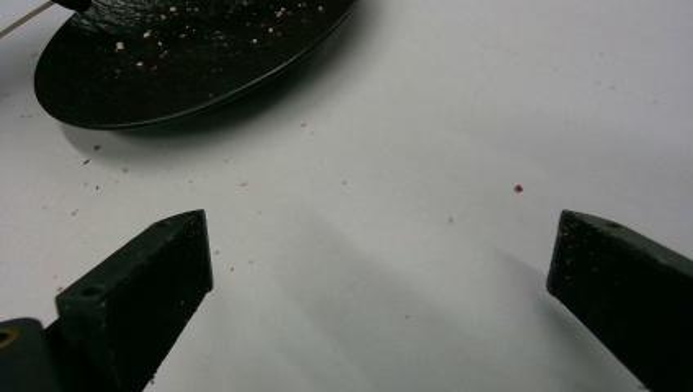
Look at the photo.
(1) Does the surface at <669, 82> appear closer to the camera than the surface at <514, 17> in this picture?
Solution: yep
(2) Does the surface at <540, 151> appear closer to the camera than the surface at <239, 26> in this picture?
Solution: yep
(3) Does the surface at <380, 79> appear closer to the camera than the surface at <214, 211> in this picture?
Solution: nope
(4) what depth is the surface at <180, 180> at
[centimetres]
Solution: Depth: 16.4 cm.
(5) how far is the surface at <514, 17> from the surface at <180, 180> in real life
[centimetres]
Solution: Straight line: 18.3 cm.
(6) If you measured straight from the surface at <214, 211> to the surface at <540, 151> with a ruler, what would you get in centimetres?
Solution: approx 13.1 cm
